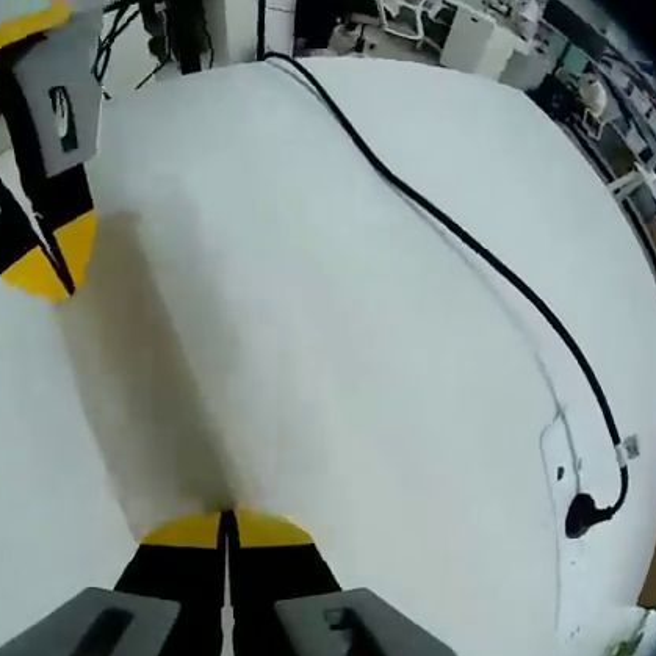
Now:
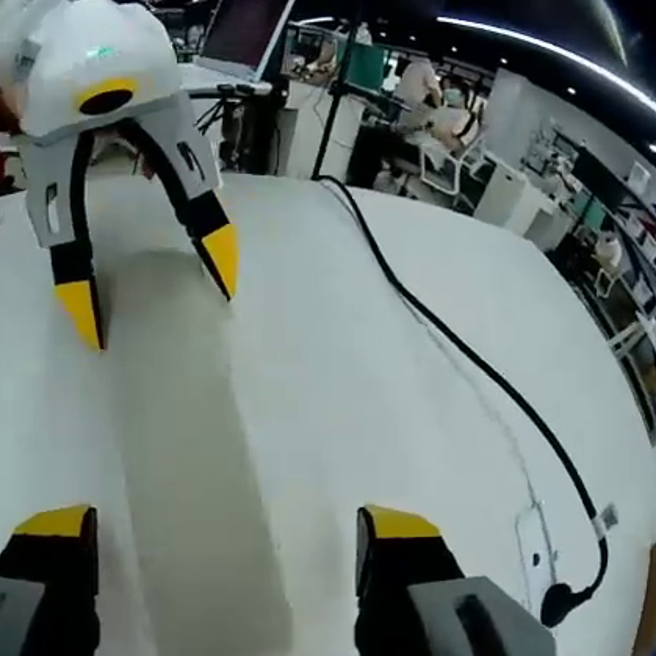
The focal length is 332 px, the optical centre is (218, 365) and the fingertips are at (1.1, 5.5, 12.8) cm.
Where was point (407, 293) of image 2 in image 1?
[395, 178]
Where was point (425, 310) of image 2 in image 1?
[417, 197]
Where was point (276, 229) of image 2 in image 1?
[227, 132]
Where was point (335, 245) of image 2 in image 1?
[302, 133]
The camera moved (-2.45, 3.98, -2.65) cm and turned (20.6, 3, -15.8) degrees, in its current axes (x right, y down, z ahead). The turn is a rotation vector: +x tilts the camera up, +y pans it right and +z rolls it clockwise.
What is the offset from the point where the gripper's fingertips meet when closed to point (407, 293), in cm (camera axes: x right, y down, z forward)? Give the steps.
Same point in image 1: (395, 178)
Lens distortion: too large to triangulate
Depth by eye ≈ 24.7 cm
Right of the camera ≈ 16.2 cm
Down from the camera ≈ -6.2 cm
Offset = (right, down, depth) − fingertips = (16.2, -6.2, 24.7) − (1.1, 5.5, 12.8) = (15.1, -11.7, 11.9) cm
Between the fingers? no
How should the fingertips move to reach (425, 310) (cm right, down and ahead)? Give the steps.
Same point in image 1: (417, 197)
Lens distortion: too large to triangulate
Depth by eye ≈ 23.3 cm
Right of the camera ≈ 17.0 cm
Down from the camera ≈ -4.5 cm
Offset = (right, down, depth) − fingertips = (17.0, -4.5, 23.3) − (1.1, 5.5, 12.8) = (15.9, -10.0, 10.5) cm
Between the fingers? no
